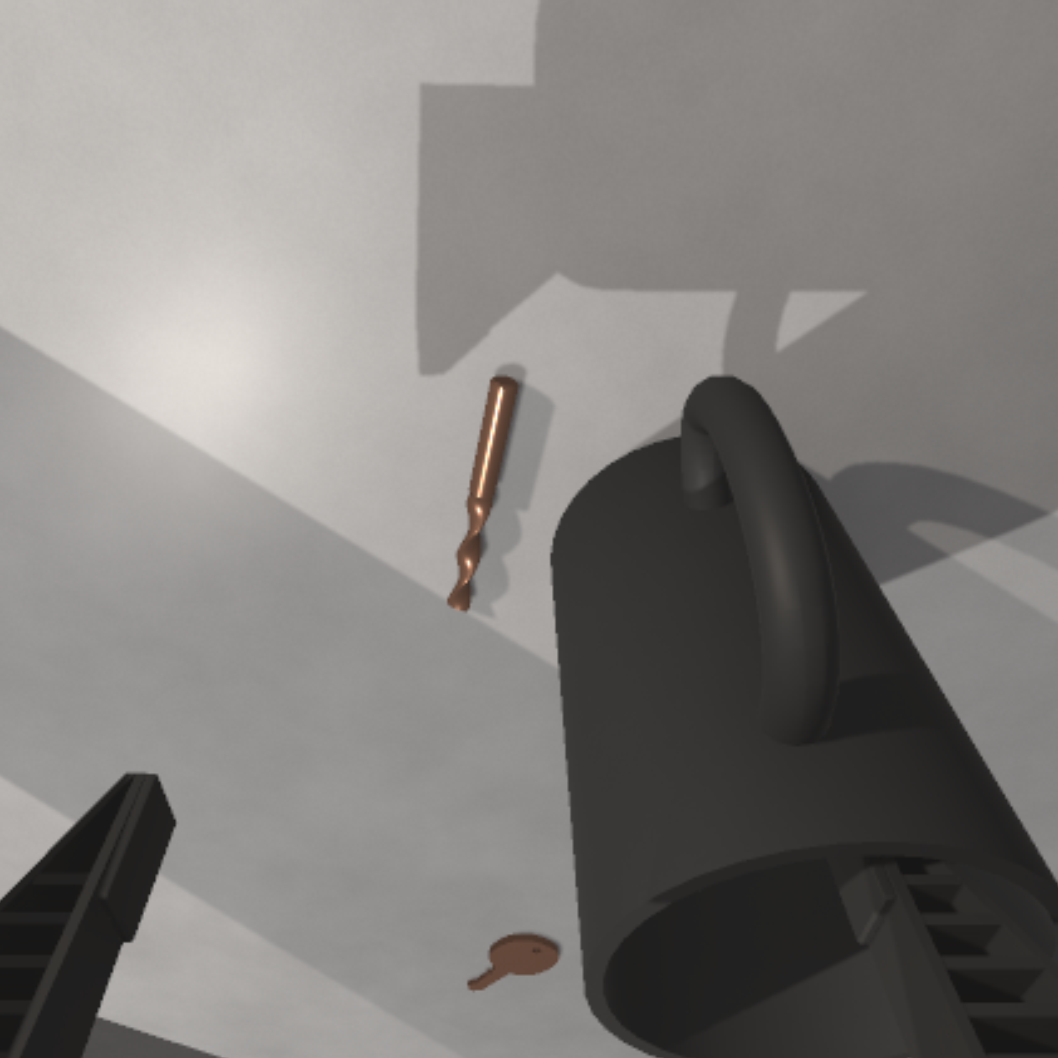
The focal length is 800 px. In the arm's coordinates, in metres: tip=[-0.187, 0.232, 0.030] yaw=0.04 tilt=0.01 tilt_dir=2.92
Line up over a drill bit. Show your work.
Drill bit: pixel (483, 481)
Spot straight below the gripper: (497, 495)
Error right in the image ≈ -0.003 m
Error up in the image ≈ 0.008 m
Image right, in the arm's axes = (cos(yaw), sin(yaw)) = (cos(0.04), sin(0.04)) = (0.999, 0.040)
Image up, in the arm's axes = (-sin(yaw), cos(yaw)) = (-0.040, 0.999)
Move = error right * image right + error up * image up = -0.003 * (0.999, 0.040) + 0.008 * (-0.040, 0.999) = (-0.003, 0.008) m
Goal = tip + move = (-0.187, 0.232) + (-0.003, 0.008) = (-0.190, 0.240) m
Length of the move = sqrt((-0.003)^2 + 0.008^2) = 0.009 m
Lined up before the move (within 0.02 m)? 0.009 < 0.02, so yes
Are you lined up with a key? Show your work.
Key: pixel (516, 958)
Spot straight below the gripper: (497, 495)
Error right in the image ≈ 0.009 m
Error up in the image ≈ -0.226 m
Image right, in the arm's axes = (cos(yaw), sin(yaw)) = (cos(0.04), sin(0.04)) = (0.999, 0.040)
Image up, in the arm's axes = (-sin(yaw), cos(yaw)) = (-0.040, 0.999)
Move = error right * image right + error up * image up = 0.009 * (0.999, 0.040) + (-0.226) * (-0.040, 0.999) = (0.018, -0.225) m
Goal = tip + move = (-0.187, 0.232) + (0.018, -0.225) = (-0.169, 0.007) m
Length of the move = sqrt(0.018^2 + (-0.225)^2) = 0.226 m
Lined up (within 0.02 m)? 0.226 >= 0.02, so no
